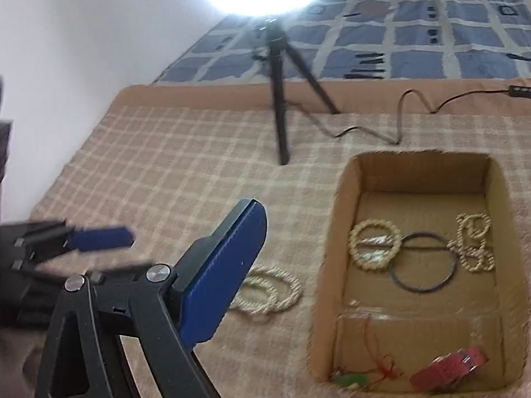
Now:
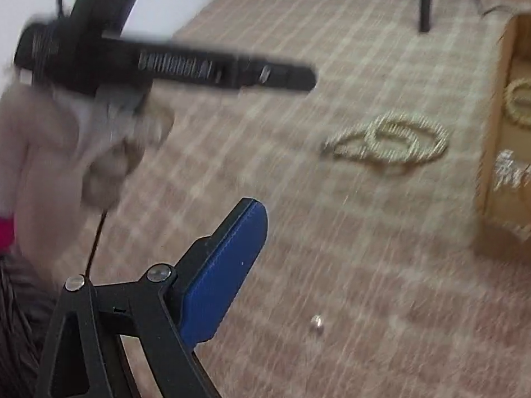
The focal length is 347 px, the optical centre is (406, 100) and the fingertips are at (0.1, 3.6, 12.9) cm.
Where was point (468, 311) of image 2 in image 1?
out of view
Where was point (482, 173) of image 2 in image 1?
[321, 329]
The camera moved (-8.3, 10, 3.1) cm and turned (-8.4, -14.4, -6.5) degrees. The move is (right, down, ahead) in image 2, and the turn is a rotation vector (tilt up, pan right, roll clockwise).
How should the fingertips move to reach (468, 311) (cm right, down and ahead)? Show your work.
Match in image 1: out of view, so can't triangulate
Depth: about 20.6 cm
Right of the camera: about 4.3 cm
Down from the camera: about 14.6 cm
From the fingertips = (right, down, depth) - fingertips = (4.3, 14.6, 20.6) - (0.1, 3.6, 12.9) = (4.2, 11.0, 7.7) cm
Would the fingertips close on that exact spot? no
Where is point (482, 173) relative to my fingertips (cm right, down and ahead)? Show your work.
Match in image 1: (321, 329)
Lens distortion: too large to triangulate
Depth: about 22.6 cm
Right of the camera: about 5.2 cm
Down from the camera: about 4.9 cm
From the fingertips = (right, down, depth) - fingertips = (5.2, 4.9, 22.6) - (0.1, 3.6, 12.9) = (5.1, 1.3, 9.7) cm
Would the fingertips close on that exact spot? no
